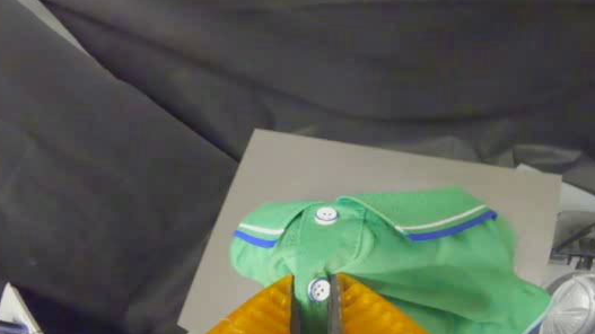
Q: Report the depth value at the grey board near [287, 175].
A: about 16.2 inches
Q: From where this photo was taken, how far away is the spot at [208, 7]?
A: about 23.9 inches
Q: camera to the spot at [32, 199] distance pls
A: about 29.2 inches
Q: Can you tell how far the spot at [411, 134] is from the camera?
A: about 43.9 inches
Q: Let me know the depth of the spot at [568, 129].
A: about 33.1 inches
